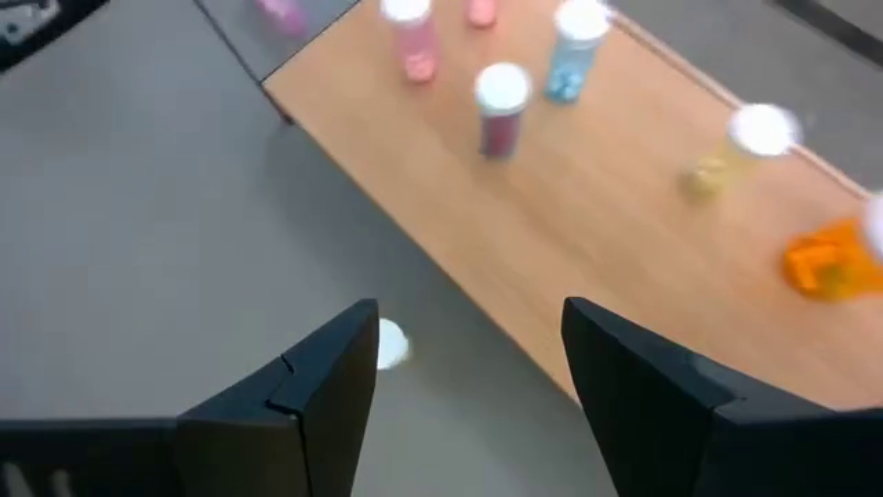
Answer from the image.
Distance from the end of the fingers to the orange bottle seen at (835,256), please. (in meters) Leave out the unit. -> 0.215
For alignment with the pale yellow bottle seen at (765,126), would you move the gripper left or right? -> right
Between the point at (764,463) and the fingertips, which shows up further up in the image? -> the fingertips
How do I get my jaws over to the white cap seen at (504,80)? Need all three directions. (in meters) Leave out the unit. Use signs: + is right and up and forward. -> 0.022, 0.055, 0.137
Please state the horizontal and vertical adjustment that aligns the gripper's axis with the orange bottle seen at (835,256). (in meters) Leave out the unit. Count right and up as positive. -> 0.185, -0.025
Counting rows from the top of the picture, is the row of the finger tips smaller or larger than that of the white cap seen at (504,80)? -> larger
